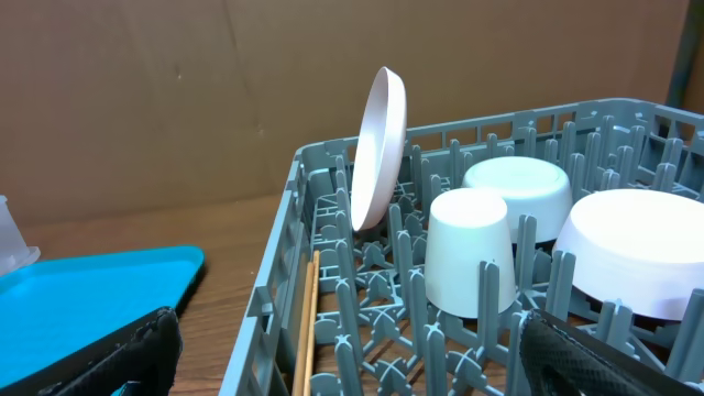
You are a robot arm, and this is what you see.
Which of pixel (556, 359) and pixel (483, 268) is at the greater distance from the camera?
pixel (483, 268)
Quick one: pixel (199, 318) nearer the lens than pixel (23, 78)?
yes
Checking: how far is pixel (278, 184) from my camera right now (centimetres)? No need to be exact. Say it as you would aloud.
sixty-three centimetres
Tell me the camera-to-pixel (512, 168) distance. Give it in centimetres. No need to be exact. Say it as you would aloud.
thirty-seven centimetres
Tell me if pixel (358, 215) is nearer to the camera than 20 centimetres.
no
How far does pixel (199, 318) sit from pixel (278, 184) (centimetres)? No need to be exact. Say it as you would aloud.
thirty centimetres
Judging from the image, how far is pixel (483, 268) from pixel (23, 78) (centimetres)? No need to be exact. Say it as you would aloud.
seventy-two centimetres
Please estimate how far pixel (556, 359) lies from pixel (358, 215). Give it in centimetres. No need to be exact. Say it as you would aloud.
thirty-four centimetres
